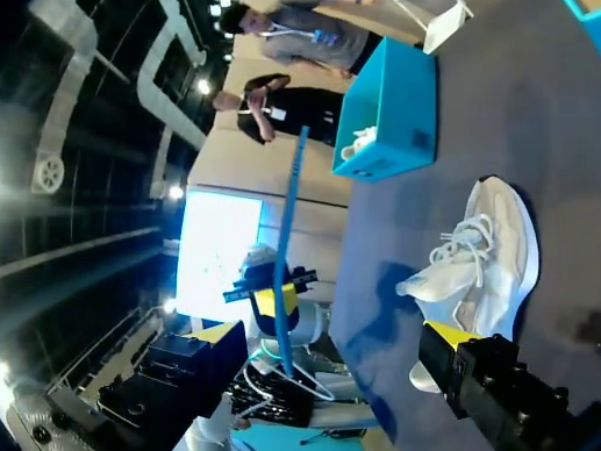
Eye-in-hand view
[INFO] depth to the surface at (136, 283): 4.99 meters
[INFO] d(the shoe located at (474, 255), the surface at (174, 143)): 6.51 meters
[INFO] farthest of the insole located at (457, 269) and the surface at (294, 253): the surface at (294, 253)
[INFO] range the insole located at (457, 269) to the surface at (245, 42): 2.70 meters
[INFO] distance from the surface at (136, 283) to the surface at (294, 253): 5.11 meters
[INFO] est. distance the surface at (207, 55) to the surface at (337, 180): 5.78 meters
[INFO] the shoe located at (474, 255) camera range: 0.21 meters
